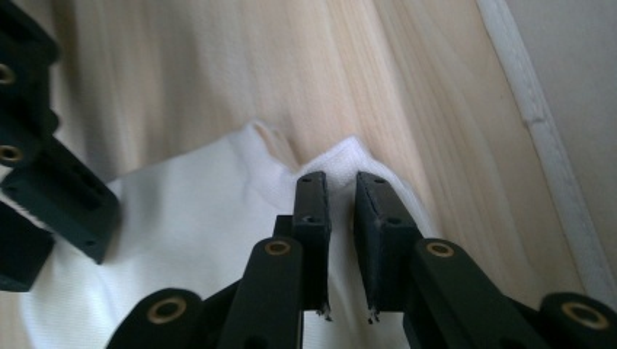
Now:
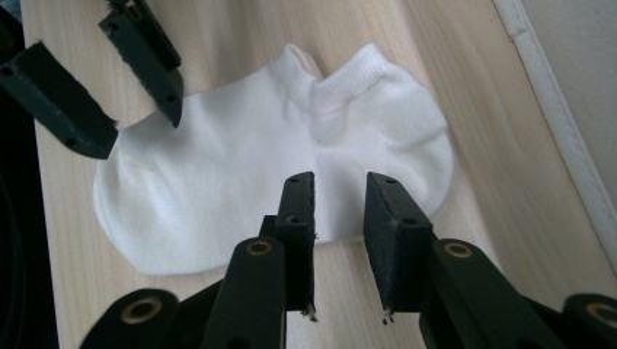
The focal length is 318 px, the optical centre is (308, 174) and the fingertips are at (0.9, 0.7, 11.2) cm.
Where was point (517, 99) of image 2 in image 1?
[529, 202]
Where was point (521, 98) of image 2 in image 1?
[534, 201]
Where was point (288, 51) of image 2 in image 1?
[252, 130]
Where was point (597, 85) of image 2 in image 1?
out of view
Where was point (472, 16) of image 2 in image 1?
[478, 91]
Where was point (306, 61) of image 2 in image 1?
[274, 142]
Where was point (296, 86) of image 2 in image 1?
[259, 172]
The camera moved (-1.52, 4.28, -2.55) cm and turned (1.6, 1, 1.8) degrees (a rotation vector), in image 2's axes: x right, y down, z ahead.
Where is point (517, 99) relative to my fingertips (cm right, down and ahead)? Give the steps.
Match in image 1: (529, 202)
Lens distortion: small
Corrected for the turn = (529, 202) rotated by (-1.6, -1, -1.8) degrees = (522, 204)
Parallax in y = 204 − 99 = 105 px
Pixels from centre = 204 − 174 = 30 px
Depth = (focal length × move down − pixels from centre × move ahead) ÷ parallax = (318 × 4.28 − 30 × (-2.55)) ÷ 105 = (1361.04 − (-76.5)) ÷ 105 = 1437.54 ÷ 105 = 13.7 cm
Right of the camera = (x − centre x) × depth ÷ focal length = (517 − 308) × 13.7 ÷ 318 = 9.0 cm
Down from the camera = (y − centre y) × depth ÷ focal length = (99 − 174) × 13.7 ÷ 318 = -3.2 cm
From the fingertips = (right, down, depth) − fingertips = (9.0, -3.2, 13.7) − (0.9, 0.7, 11.2) = (8.1, -3.9, 2.5) cm
Between the fingers? no
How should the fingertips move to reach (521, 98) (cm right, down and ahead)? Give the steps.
Match in image 1: (534, 201)
Lens distortion: small
Corrected for the turn = (534, 201) rotated by (-1.6, -1, -1.8) degrees = (527, 203)
Parallax in y = 203 − 98 = 105 px
Pixels from centre = 203 − 174 = 29 px
Depth = (focal length × move down − pixels from centre × move ahead) ÷ parallax = (318 × 4.28 − 29 × (-2.55)) ÷ 105 = (1361.04 − (-73.95)) ÷ 105 = 1434.99 ÷ 105 = 13.7 cm
Right of the camera = (x − centre x) × depth ÷ focal length = (521 − 308) × 13.7 ÷ 318 = 9.2 cm
Down from the camera = (y − centre y) × depth ÷ focal length = (98 − 174) × 13.7 ÷ 318 = -3.3 cm
From the fingertips = (right, down, depth) − fingertips = (9.2, -3.3, 13.7) − (0.9, 0.7, 11.2) = (8.3, -4.0, 2.5) cm
Between the fingers? no
